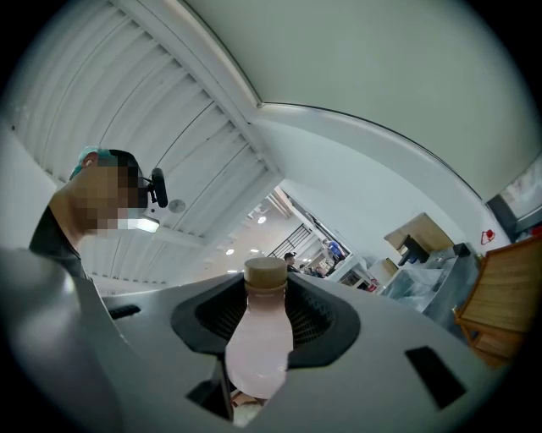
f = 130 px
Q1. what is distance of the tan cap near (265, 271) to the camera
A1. 8.3 centimetres.

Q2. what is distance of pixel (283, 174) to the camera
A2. 225.5 centimetres.

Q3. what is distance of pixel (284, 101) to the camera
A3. 89.9 centimetres.

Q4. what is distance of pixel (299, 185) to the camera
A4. 201.1 centimetres.

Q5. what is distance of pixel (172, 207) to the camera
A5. 127.8 centimetres.

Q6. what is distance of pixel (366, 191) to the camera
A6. 72.1 centimetres.

